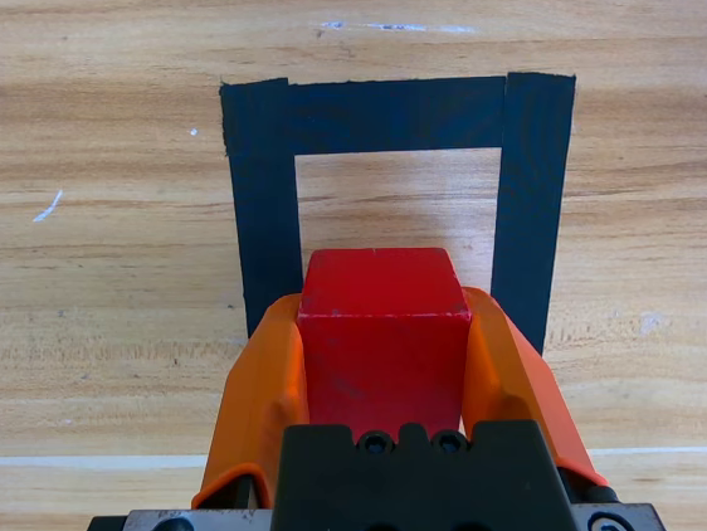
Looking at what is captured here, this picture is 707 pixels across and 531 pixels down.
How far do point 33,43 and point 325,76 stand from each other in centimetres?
8.4

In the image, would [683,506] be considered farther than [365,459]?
Yes

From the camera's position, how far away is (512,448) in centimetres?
7.1

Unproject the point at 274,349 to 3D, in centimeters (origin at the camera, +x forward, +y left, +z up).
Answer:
(10.9, 1.7, -1.9)

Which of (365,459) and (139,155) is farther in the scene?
(139,155)

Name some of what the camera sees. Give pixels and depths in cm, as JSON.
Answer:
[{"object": "red cube", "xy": [384, 341], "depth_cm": 11.7}, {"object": "tape rectangle", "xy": [268, 203], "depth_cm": 15.5}]

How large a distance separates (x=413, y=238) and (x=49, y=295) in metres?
0.123

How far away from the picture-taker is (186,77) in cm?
14.4

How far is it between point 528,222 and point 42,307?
0.537 ft

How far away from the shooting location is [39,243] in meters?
0.159

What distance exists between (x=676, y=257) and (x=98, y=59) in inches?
7.37

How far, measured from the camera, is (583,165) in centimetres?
15.1

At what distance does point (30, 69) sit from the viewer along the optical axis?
143 millimetres

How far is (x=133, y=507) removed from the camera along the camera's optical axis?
191 millimetres

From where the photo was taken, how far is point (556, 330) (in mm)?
168

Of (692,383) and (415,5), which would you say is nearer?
(415,5)

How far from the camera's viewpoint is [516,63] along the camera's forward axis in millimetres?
142

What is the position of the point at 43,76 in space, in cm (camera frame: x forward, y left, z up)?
(14.3, 9.0, 5.5)
